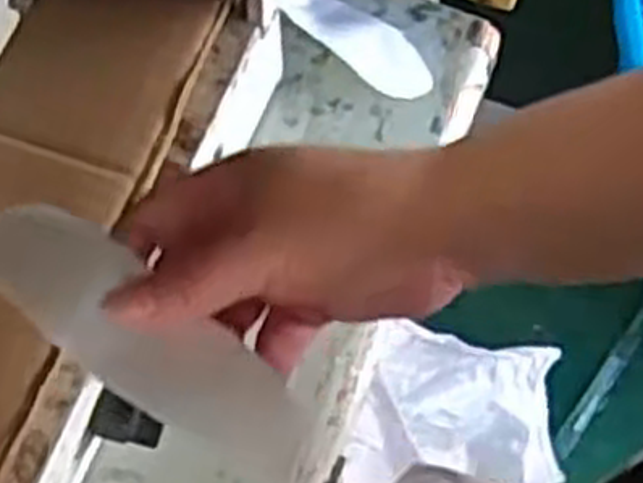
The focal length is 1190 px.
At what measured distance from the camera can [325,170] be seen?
39.4 centimetres

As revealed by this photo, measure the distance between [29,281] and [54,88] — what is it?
0.440 ft

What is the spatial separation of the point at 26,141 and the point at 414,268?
0.200 m

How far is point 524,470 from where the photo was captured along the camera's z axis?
0.821m

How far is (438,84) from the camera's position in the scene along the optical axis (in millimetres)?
641

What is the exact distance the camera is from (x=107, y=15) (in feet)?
1.776

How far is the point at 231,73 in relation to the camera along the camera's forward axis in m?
0.543

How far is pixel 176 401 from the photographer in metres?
0.402

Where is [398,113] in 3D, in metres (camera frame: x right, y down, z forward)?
(0.041, -0.068, 0.630)

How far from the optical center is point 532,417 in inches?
32.72

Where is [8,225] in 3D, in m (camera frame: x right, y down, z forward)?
(-0.112, -0.006, 0.432)

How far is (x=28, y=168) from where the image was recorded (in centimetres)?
50.6

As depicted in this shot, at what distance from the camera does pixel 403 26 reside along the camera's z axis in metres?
0.658

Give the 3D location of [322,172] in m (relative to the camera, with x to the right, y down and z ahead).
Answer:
(0.000, -0.023, 0.393)

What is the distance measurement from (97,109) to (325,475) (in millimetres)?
197

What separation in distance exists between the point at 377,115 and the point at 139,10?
149 millimetres

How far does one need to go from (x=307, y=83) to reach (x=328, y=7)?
0.162 ft
